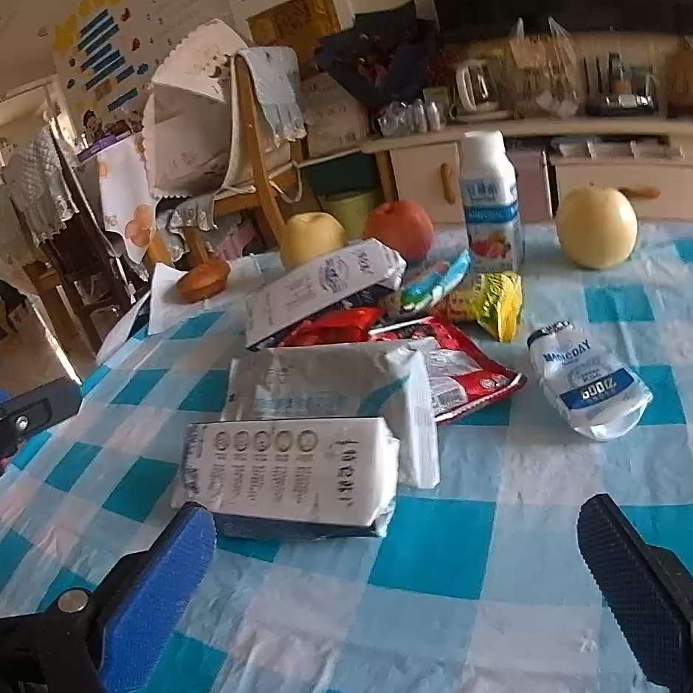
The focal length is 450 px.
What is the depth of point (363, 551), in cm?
21.6
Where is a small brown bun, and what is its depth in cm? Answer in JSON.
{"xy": [203, 280], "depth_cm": 53.5}
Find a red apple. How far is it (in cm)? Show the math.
Location: (400, 227)
Edges: (374, 209), (432, 247)
Apparent size = sqrt((432 - 374)^2 + (247 - 209)^2) = 69 px
Real size ≈ 7.5 cm
Depth = focal length * real size / apparent size = 450 * 7.5 / 69 = 48.9 cm
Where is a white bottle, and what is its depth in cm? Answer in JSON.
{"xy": [491, 201], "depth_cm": 38.2}
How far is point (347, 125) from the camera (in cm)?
149.7
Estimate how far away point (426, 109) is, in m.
1.27
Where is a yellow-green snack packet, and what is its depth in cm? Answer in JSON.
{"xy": [487, 301], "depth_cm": 33.5}
